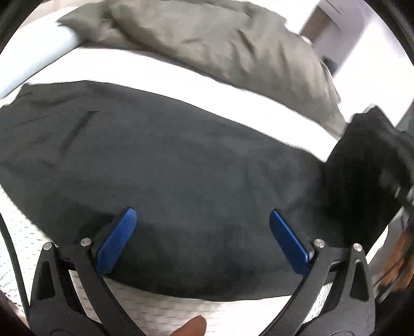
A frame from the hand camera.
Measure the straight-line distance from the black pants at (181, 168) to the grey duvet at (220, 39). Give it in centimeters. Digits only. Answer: 51.7
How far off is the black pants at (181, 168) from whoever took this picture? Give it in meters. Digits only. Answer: 0.186
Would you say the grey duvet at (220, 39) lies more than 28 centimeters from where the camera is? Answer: yes
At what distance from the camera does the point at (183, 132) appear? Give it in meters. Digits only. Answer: 0.211
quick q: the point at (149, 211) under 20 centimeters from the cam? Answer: yes
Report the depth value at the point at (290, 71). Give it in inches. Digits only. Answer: 17.2
